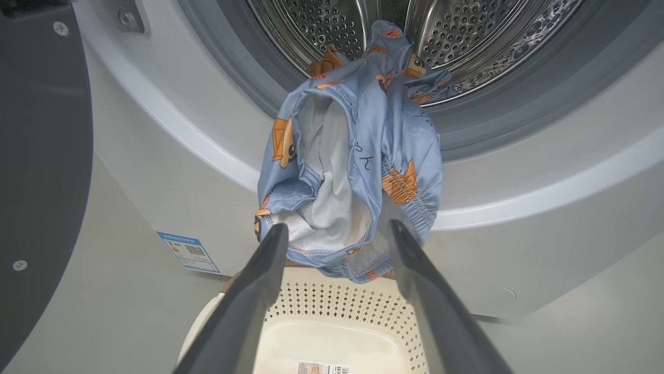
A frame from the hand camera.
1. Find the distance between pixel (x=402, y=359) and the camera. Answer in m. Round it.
0.36 metres
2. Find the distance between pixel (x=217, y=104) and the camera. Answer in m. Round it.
0.23 metres
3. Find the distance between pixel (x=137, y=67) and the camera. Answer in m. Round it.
0.20 metres
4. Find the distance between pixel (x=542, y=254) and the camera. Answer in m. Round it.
0.25 metres
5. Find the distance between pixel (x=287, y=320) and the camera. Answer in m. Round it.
0.39 metres
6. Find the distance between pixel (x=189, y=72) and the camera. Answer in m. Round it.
0.21 metres
